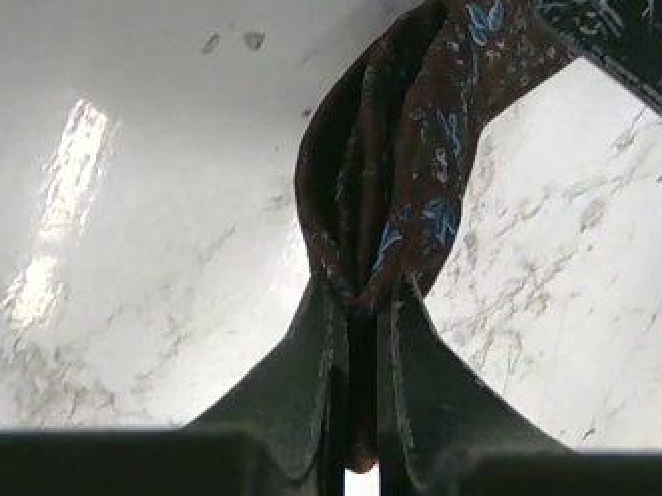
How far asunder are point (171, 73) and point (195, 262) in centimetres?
5.6

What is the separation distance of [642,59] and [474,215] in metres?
0.10

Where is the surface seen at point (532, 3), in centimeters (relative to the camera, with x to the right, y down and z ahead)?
(4.8, -5.8, 18.0)

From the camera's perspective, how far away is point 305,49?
8.22 inches

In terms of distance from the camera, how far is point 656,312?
36.0 centimetres

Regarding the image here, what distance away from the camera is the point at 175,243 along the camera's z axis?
0.718 feet

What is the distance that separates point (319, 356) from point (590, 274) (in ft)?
0.80

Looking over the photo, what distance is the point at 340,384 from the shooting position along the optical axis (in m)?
0.09

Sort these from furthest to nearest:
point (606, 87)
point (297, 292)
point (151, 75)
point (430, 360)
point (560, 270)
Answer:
point (560, 270) > point (606, 87) > point (297, 292) > point (151, 75) > point (430, 360)

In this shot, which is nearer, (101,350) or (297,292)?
(101,350)

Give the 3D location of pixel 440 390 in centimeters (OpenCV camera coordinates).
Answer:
(1.2, 1.6, 9.0)

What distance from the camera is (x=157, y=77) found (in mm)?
193

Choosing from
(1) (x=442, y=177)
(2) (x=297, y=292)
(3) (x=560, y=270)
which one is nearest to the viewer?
(1) (x=442, y=177)

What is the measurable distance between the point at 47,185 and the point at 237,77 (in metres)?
0.05

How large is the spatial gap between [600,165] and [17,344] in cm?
20.8

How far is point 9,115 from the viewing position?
0.595 ft

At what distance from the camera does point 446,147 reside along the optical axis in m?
0.17

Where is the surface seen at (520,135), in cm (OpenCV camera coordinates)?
(6.4, -3.8, 26.2)

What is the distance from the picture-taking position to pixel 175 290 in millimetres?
226

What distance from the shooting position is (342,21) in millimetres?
210

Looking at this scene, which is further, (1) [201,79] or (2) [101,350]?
(2) [101,350]

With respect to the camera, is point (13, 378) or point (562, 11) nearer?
point (562, 11)

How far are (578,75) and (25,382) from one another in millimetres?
197
